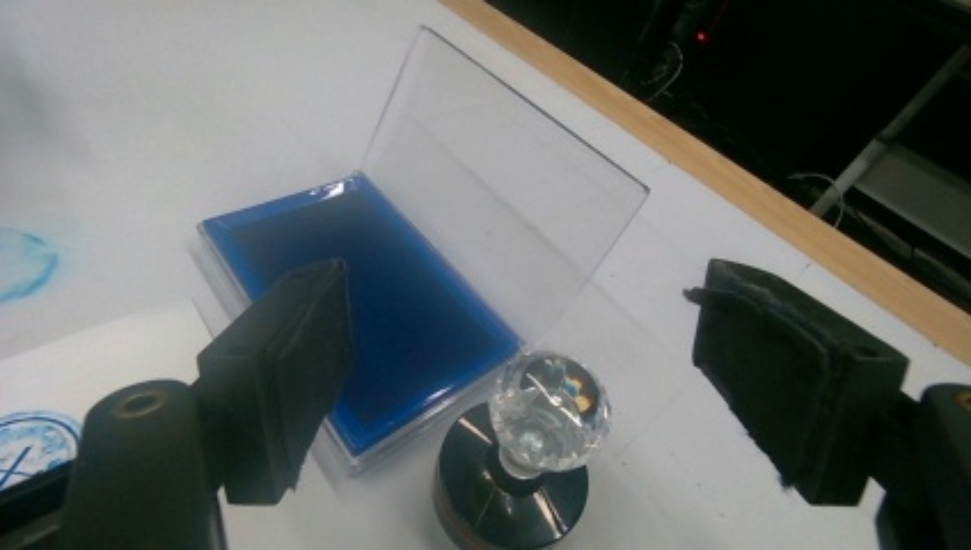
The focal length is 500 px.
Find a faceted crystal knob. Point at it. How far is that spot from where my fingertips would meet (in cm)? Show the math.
Where the fingertips would meet: at (523, 303), depth ≈ 11.2 cm
Faceted crystal knob: at (548, 402), depth ≈ 13.3 cm
Ahead = object depth - fingertip depth = 13.3 - 11.2 = 2.1 cm
Right of the fingertips ≈ 0.8 cm
Down from the fingertips ≈ 2.7 cm
Straight-line distance = √(ahead² + right² + down²) = √(2.1² + 0.8² + 2.7²) = 3.5 cm
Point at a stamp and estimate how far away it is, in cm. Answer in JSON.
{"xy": [37, 431], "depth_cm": 16.8}
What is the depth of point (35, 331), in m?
0.19
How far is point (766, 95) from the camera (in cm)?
161.7
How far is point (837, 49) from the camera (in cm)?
138.0
